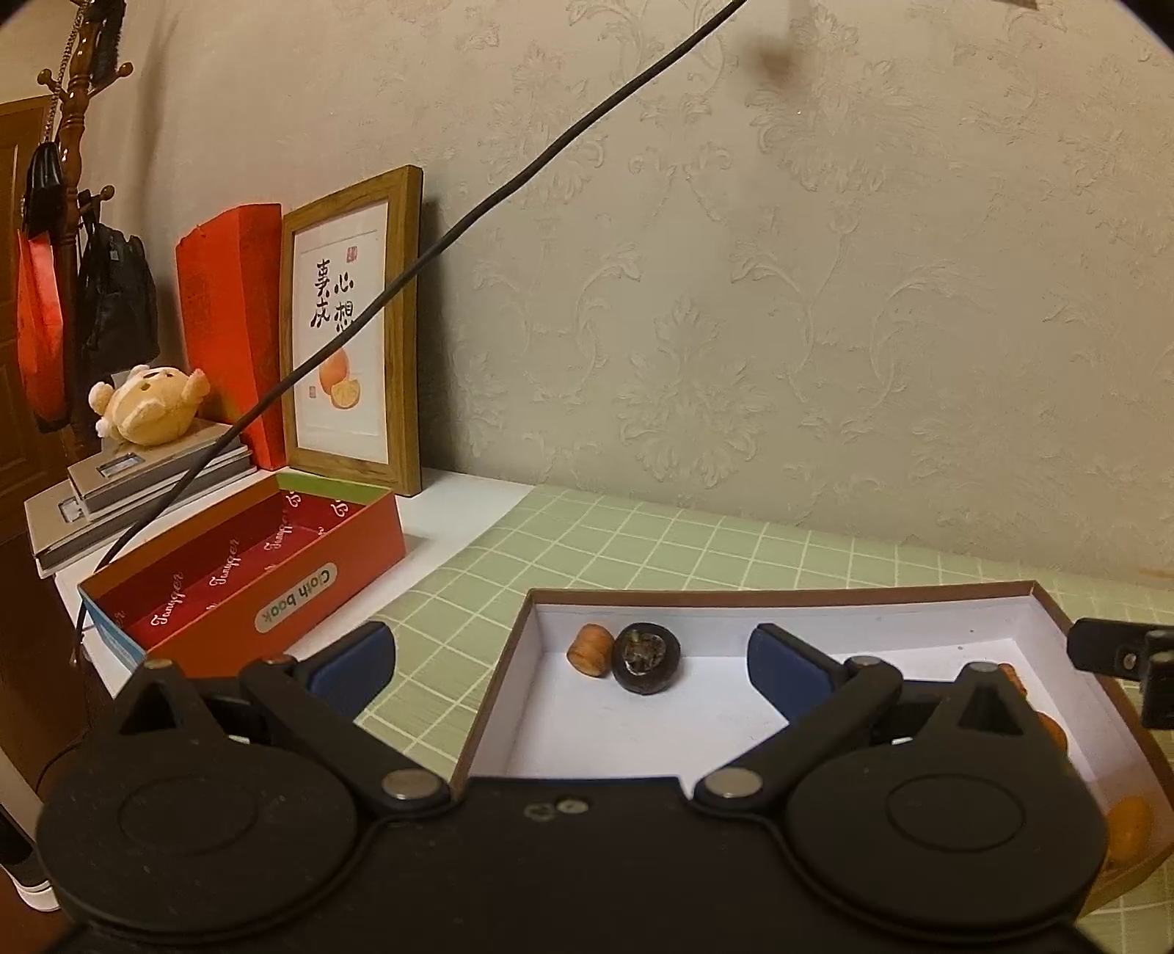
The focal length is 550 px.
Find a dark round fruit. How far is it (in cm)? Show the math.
Position in the image: (646, 657)
Endpoints: (635, 693), (655, 624)
Apparent size = sqrt((655 - 635)^2 + (693 - 624)^2) = 72 px
Physical size ≈ 3.9 cm
Depth = focal length * physical size / apparent size = 550 * 3.9 / 72 = 29.8 cm
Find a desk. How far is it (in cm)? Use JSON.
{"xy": [469, 488], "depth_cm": 56.7}
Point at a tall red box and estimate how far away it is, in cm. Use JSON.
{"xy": [235, 315], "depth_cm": 59.6}
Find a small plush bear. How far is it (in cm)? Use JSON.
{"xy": [151, 404], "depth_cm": 56.0}
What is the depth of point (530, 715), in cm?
27.5
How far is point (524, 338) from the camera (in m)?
0.524
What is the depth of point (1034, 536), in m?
0.349
